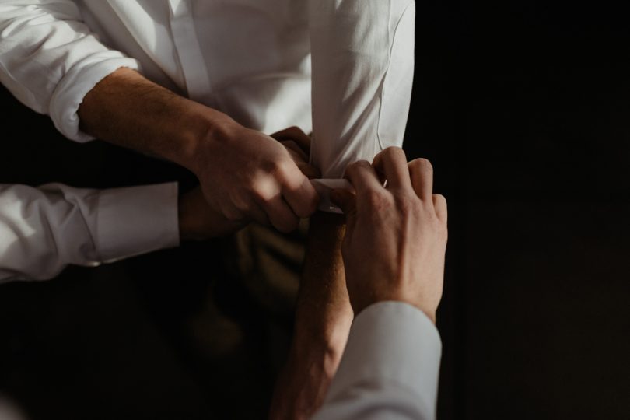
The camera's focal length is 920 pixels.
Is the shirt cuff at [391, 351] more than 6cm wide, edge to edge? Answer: Yes.
